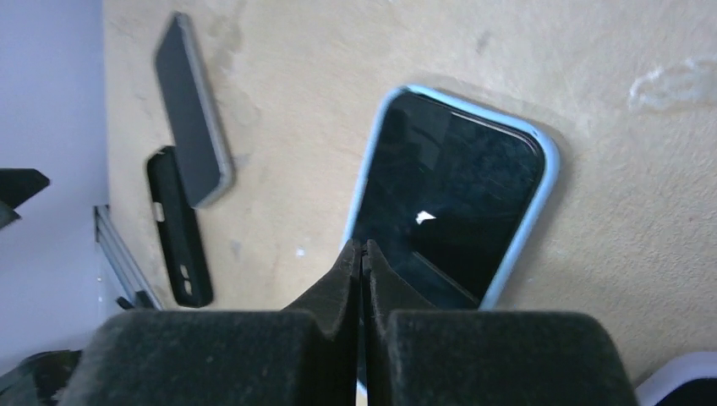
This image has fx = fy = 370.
1. Tell me how far into the scene the spot at x=675, y=87 sits, measured from the camera.
10.1 cm
2. Roughly how much farther back than the spot at x=701, y=261 is the spot at x=473, y=85?
3.7 cm
3. Could you figure out which of the blue-cased phone @ x=448, y=211 and the spot at x=204, y=142 is farther away?
the spot at x=204, y=142
4. distance from the spot at x=702, y=205 to the blue-cased phone @ x=448, y=211?
7.4 cm
5. Judging by depth only, is the spot at x=702, y=205 nearer to the viewer than the spot at x=320, y=260?
yes
6. How far away does the spot at x=170, y=155 sit from the point where this was shot?
32.6 cm
7. What's the length of the vector from the spot at x=701, y=261 to the spot at x=320, y=260?
16.9 cm
